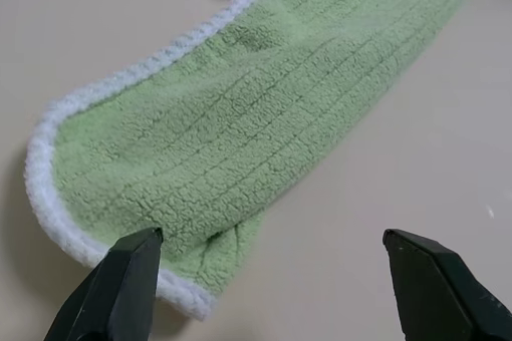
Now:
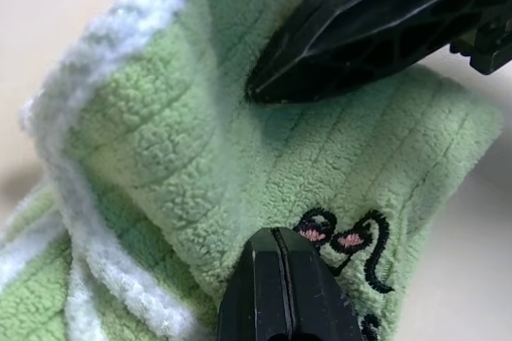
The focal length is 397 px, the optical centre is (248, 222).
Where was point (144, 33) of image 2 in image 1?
out of view
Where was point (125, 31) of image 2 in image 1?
out of view
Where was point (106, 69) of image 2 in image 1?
out of view
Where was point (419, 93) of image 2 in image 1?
out of view
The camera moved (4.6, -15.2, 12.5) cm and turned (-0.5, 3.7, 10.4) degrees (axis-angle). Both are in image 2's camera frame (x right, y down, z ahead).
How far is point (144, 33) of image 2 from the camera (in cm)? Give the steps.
Same point in image 1: out of view, so can't triangulate
Estimated depth ≈ 8.0 cm
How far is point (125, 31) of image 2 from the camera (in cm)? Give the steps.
Same point in image 1: out of view, so can't triangulate
Estimated depth ≈ 7.9 cm
